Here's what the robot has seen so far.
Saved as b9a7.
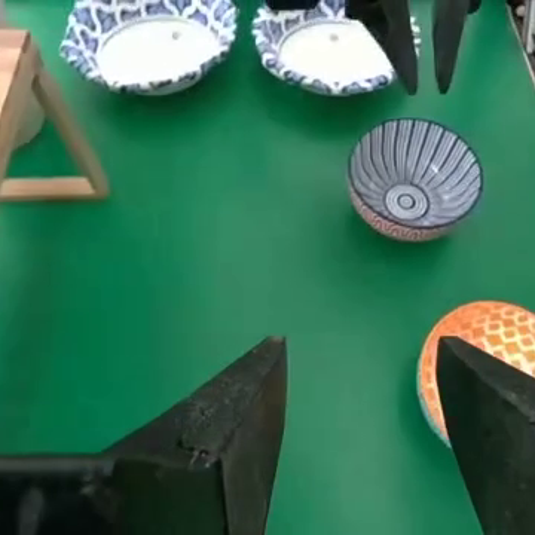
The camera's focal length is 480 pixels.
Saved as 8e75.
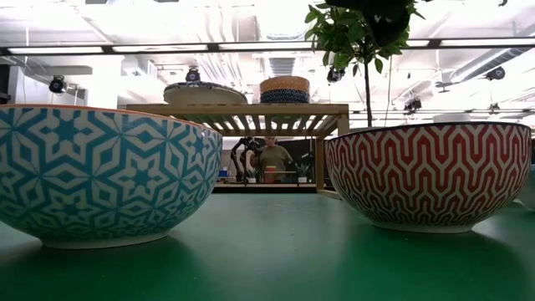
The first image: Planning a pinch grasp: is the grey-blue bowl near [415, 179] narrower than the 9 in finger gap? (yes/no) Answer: yes
